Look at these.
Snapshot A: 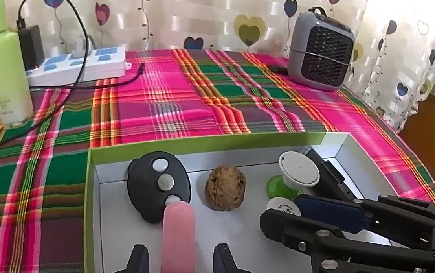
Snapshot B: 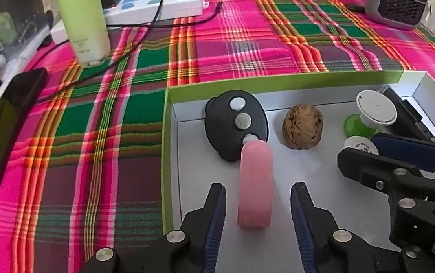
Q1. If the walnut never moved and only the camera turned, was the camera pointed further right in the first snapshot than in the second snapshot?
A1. yes

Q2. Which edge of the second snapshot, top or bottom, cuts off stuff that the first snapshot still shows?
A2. top

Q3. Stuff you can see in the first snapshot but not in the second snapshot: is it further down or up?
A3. up

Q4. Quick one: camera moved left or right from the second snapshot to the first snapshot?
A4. right

